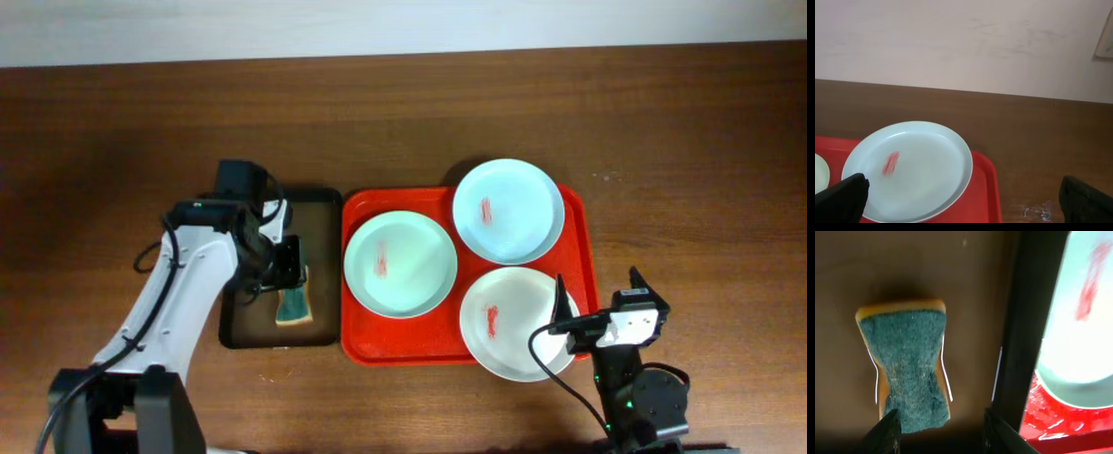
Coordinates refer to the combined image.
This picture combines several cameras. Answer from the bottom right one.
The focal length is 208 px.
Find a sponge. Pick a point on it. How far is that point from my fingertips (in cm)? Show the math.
Where the fingertips would meet: pixel (942, 419), depth: about 9.5 cm
Sponge: pixel (905, 363), depth: about 13.3 cm
Forward = object depth - fingertip depth = 13.3 - 9.5 = 3.8 cm
Right of the fingertips: about -2.4 cm
Down from the fingertips: about -2.2 cm
Distance = sqrt(forward^2 + right^2 + down^2) = sqrt(3.8^2 + (-2.4)^2 + (-2.2)^2) = 5.0 cm
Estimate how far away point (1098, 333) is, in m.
0.19
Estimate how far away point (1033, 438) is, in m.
0.22
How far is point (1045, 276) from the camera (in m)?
0.13
